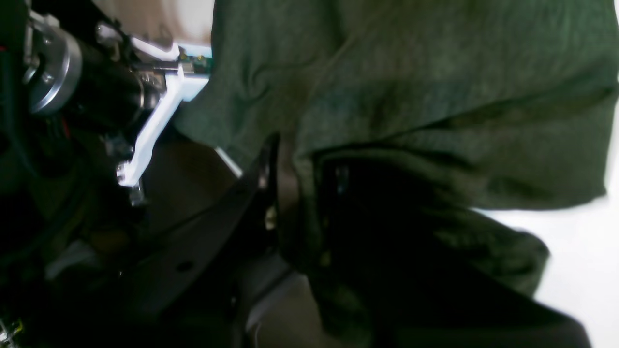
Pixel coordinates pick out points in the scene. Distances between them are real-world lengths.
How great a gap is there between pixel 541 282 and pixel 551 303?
1.3 centimetres

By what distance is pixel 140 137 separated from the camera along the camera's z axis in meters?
0.195

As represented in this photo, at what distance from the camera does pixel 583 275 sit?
130mm

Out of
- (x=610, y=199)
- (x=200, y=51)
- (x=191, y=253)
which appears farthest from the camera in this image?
(x=200, y=51)

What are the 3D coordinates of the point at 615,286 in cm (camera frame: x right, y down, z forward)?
(14.8, 5.5, 12.5)

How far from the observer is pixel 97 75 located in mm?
161

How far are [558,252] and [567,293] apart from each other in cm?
2.4

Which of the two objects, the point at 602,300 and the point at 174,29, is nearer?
the point at 602,300

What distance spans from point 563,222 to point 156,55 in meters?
0.266

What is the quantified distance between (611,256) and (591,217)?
0.021 metres

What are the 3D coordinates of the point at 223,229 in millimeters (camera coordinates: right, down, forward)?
(-22, 14, 67)

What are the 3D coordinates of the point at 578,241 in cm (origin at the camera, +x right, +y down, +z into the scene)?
(13.2, 3.3, 12.8)

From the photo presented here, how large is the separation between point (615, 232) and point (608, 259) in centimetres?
1.4

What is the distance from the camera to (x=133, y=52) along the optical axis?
0.189 metres

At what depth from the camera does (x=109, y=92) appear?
169mm

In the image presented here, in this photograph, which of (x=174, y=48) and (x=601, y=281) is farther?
(x=174, y=48)

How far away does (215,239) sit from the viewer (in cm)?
6.4

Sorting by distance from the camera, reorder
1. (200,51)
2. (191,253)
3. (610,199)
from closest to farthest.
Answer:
(191,253) < (610,199) < (200,51)

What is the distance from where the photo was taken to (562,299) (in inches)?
5.38

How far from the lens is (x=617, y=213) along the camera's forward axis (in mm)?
119

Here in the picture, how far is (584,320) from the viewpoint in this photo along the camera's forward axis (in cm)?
13.4

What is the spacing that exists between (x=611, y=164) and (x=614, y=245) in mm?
41

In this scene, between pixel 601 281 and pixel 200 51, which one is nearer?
pixel 601 281
